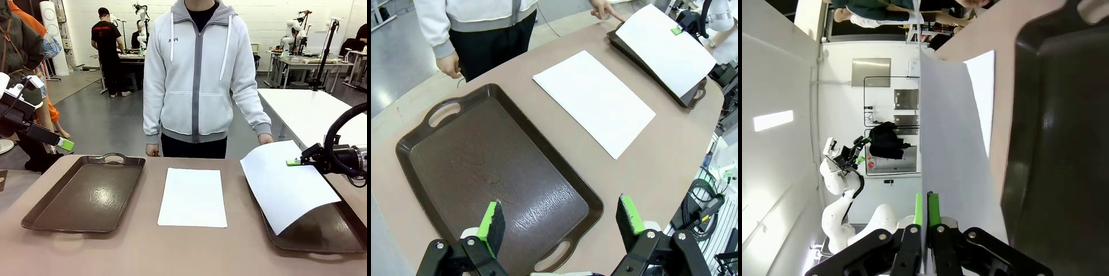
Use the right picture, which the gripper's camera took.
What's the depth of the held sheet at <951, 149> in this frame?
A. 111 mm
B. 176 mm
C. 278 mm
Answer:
B
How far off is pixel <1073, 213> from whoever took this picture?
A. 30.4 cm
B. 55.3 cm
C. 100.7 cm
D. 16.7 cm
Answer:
D
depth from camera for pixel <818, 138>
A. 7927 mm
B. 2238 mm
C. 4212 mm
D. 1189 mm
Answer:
C
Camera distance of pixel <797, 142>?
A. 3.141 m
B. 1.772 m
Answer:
A
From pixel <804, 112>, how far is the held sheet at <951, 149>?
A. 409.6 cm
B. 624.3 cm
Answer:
A
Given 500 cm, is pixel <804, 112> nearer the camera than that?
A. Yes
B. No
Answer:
A
